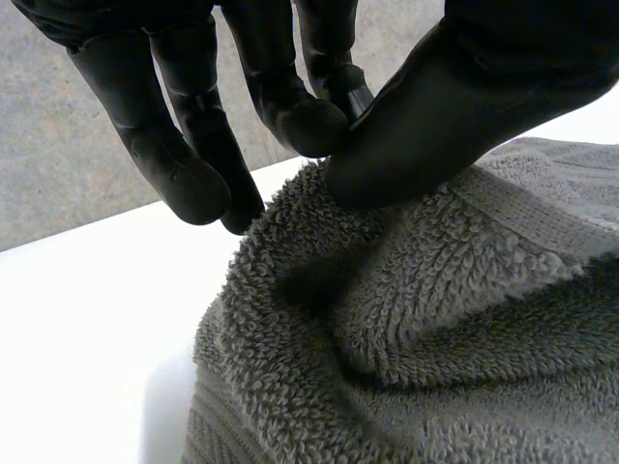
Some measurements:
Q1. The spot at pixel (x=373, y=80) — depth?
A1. Looks like 72.2 cm.

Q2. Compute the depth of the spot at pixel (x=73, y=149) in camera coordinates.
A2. The spot at pixel (x=73, y=149) sits about 56.1 cm away.

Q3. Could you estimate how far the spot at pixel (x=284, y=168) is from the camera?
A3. I'd estimate 65.4 cm.

